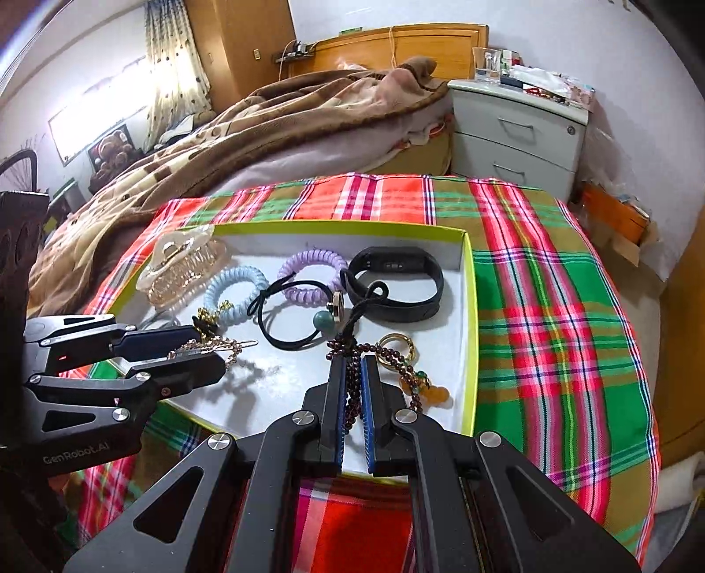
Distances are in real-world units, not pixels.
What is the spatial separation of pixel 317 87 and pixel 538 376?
1351 millimetres

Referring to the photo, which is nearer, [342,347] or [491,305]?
[342,347]

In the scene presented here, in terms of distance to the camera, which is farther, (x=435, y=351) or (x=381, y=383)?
(x=435, y=351)

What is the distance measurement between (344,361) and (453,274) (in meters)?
0.109

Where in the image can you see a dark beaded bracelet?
[397, 353]

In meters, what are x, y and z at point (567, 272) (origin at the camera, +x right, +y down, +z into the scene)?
(0.171, -0.019, 0.164)

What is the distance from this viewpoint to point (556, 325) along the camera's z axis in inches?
5.48

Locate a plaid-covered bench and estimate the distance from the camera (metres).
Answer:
[551, 309], 0.148 metres

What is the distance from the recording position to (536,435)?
0.103 metres

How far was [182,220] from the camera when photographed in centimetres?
30.2

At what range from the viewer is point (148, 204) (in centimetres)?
42.9

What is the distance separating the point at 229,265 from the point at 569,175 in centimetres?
77.1

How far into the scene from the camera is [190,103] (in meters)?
1.642

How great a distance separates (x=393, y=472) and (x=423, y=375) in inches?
2.67

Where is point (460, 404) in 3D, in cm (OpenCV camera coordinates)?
(5.0, 4.9, 11.0)

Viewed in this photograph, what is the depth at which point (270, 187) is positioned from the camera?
311mm

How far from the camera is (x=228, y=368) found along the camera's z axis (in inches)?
6.05

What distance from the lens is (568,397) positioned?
11.0 centimetres

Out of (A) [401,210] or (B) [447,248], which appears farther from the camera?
(A) [401,210]
